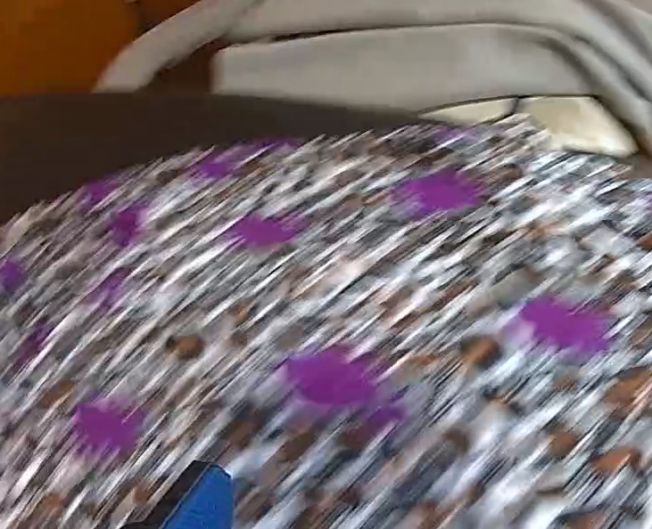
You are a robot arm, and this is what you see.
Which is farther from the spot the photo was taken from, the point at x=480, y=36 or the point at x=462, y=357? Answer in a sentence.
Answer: I think the point at x=480, y=36.
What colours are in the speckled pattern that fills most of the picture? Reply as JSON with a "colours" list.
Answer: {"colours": ["white", "grey", "black", "brown", "purple"]}
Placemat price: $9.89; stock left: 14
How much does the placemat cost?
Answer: $9.89
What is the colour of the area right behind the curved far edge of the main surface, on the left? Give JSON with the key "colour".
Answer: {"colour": "dark brown"}
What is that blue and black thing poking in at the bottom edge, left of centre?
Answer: Probably part of the gripper
